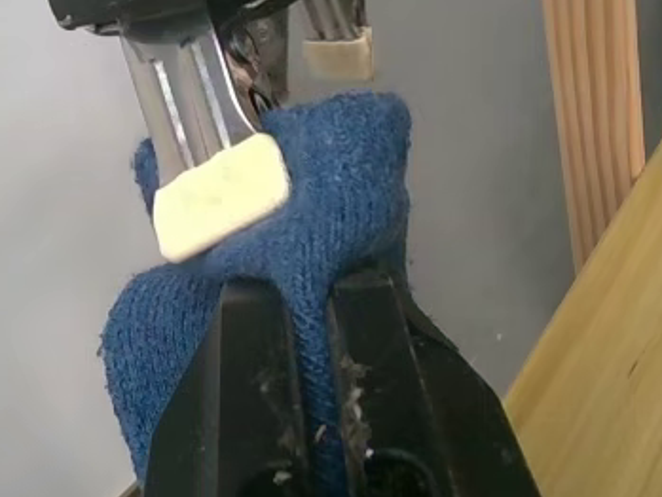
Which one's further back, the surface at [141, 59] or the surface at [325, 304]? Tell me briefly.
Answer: The farther one is the surface at [141, 59].
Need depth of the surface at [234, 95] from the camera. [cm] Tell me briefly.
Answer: It's 11.0cm away.
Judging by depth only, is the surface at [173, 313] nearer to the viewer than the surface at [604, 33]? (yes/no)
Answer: Yes
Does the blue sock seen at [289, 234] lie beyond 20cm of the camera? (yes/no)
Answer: No
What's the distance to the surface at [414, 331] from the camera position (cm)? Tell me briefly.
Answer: Looks like 8.5cm.
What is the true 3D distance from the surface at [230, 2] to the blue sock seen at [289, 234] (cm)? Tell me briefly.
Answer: Roughly 3.5cm in a straight line.
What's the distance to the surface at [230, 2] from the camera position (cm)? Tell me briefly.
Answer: Around 10.5cm.
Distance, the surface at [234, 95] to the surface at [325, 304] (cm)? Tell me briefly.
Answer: Around 3.8cm, point to point.
